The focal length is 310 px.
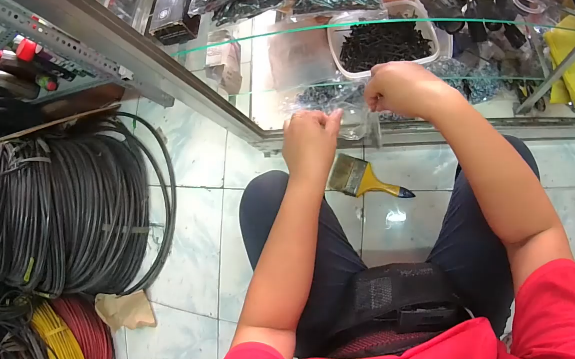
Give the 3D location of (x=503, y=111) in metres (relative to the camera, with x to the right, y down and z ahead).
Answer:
(0.516, -0.152, 0.588)

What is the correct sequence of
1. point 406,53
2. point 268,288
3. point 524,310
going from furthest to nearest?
point 406,53 > point 268,288 > point 524,310

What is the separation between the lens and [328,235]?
1.516ft

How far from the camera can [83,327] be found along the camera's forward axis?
87.2 centimetres

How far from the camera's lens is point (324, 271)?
45.6cm

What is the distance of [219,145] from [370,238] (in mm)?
539

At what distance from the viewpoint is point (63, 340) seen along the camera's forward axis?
753mm

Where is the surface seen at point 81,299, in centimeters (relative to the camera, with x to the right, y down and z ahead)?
(-81.2, 49.5, 96.6)

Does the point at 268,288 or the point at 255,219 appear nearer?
the point at 268,288

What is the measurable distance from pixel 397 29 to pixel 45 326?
1.297 m

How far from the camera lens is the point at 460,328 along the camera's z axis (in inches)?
10.68

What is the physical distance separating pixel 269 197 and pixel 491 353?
374mm

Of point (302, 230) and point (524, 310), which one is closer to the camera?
point (524, 310)

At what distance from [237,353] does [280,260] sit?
0.128 meters

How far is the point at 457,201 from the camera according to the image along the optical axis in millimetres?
411

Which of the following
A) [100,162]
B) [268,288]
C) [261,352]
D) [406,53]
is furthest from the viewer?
[100,162]

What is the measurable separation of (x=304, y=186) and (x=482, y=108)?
0.497m

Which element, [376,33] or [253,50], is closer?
[376,33]

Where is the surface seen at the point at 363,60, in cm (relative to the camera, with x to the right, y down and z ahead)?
(12.5, -19.1, 46.5)

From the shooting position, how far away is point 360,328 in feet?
1.208

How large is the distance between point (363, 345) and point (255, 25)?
0.791 metres

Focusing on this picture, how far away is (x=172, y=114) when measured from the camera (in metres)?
1.034

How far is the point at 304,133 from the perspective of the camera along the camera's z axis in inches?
16.16
